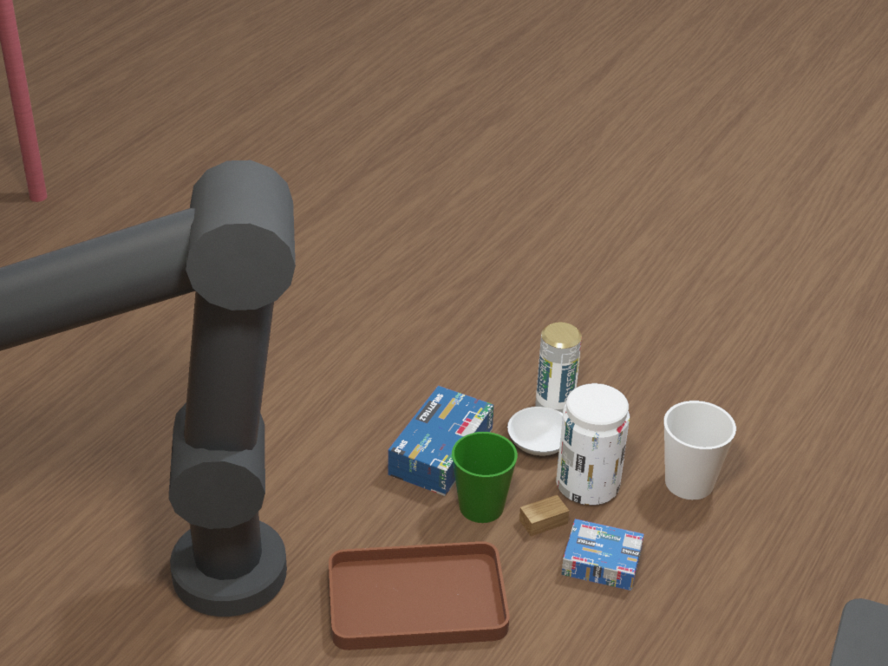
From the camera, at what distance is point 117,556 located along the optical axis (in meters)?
1.729

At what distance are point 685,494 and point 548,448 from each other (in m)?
0.190

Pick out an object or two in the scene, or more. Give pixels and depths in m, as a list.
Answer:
- jar (592, 444): 1.743 m

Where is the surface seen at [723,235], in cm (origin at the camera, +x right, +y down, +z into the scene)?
(44.9, -15.7, 229.5)

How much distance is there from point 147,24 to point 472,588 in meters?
1.576

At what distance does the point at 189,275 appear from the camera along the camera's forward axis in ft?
4.474

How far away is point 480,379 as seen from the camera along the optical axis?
6.569ft

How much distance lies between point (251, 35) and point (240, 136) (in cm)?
38.1

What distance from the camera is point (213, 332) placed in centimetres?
143.7

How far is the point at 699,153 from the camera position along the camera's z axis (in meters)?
2.491

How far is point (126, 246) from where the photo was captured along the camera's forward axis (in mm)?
1384

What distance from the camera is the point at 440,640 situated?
1630 mm

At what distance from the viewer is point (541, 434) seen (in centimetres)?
190.9

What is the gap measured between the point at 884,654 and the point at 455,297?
827 millimetres

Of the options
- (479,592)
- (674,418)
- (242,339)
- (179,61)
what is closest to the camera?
(242,339)

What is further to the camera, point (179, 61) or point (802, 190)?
point (179, 61)

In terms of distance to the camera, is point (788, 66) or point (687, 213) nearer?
point (687, 213)

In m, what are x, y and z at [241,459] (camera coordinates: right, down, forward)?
(-0.217, 0.135, 1.533)
